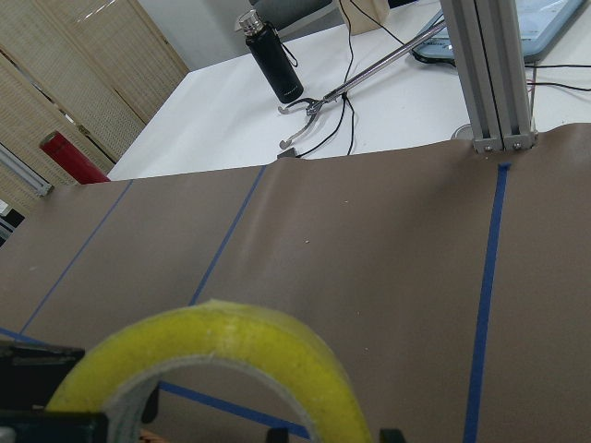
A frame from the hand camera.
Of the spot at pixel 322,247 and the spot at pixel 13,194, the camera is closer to the spot at pixel 322,247.
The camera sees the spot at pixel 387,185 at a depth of 59 centimeters.
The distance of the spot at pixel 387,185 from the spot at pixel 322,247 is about 13 centimeters.
